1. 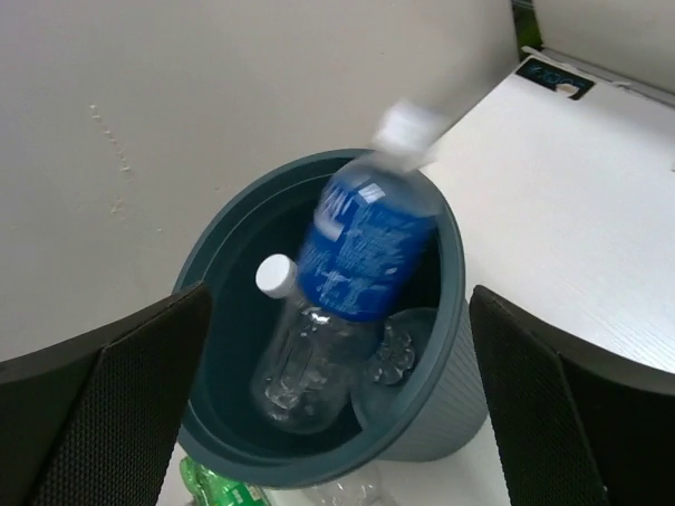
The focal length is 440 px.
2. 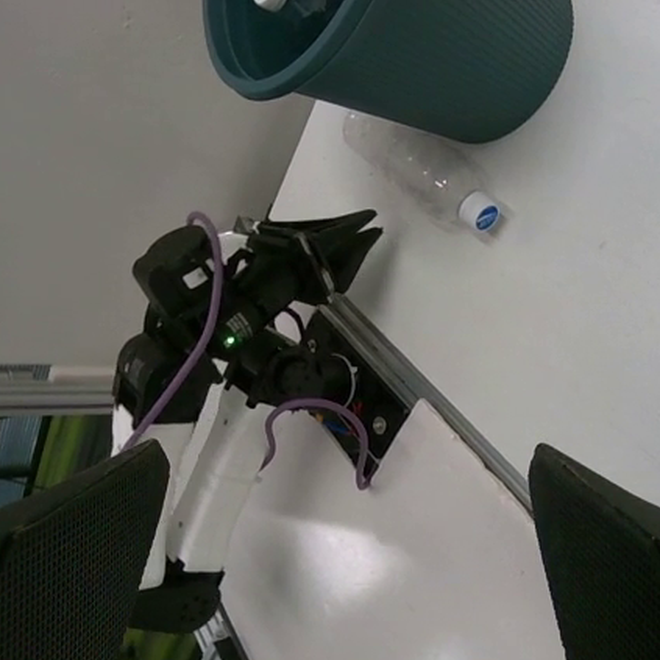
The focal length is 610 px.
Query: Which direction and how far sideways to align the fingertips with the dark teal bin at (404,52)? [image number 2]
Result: 0.025 meters to the right
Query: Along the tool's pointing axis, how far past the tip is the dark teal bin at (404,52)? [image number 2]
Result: Approximately 0.355 meters
